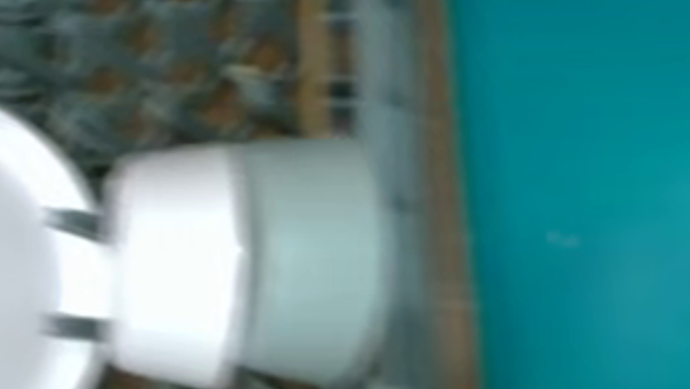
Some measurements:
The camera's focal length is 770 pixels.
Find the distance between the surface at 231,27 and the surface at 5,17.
Somewhere around 15.3 centimetres.
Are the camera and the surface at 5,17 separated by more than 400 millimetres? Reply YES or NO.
YES.
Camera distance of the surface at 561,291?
It's roughly 39.4 centimetres from the lens.
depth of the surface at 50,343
Roughly 40.9 centimetres from the viewpoint.
